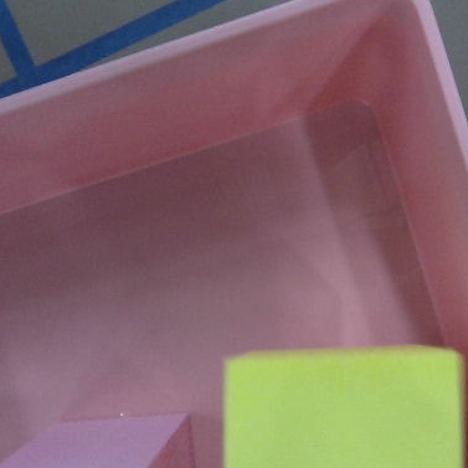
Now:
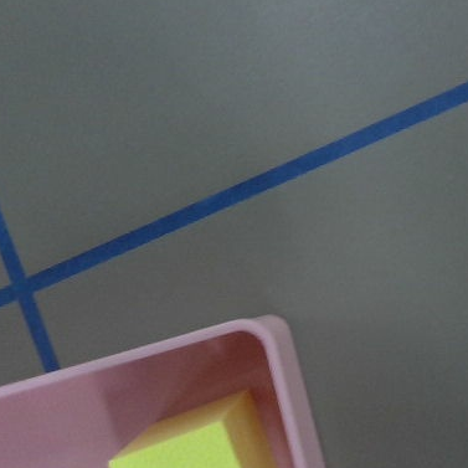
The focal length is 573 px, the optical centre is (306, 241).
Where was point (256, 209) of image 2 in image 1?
out of view
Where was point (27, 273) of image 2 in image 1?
[37, 62]
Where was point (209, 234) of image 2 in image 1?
[271, 2]
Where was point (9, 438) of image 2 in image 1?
[18, 273]
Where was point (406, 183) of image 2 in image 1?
out of view
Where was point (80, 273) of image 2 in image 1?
[105, 59]
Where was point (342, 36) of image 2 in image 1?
out of view
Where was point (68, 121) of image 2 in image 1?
out of view
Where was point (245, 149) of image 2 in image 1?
out of view
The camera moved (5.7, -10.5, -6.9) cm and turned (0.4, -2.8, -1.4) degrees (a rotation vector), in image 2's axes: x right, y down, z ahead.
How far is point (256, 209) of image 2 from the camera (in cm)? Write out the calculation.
In image 1: out of view, so can't triangulate
Estimated depth ≈ 33.4 cm
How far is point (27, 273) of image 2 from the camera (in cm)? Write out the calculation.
In image 1: (37, 62)
Lens distortion: small
Corrected for the turn = (37, 62) rotated by (-0.4, 2.8, 1.4) degrees = (75, 64)
Shift in y = 64 - 273 = -209 px
Pixels from centre = 64 - 241 = -177 px
Depth = (focal length · move down - pixels from centre · move ahead) / shift = (573 · (-10.5) - (-177) · (-6.9)) / (-209) = (-6016.5 - 1221.3) / (-209) = -7237.8 / (-209) = 34.6 cm
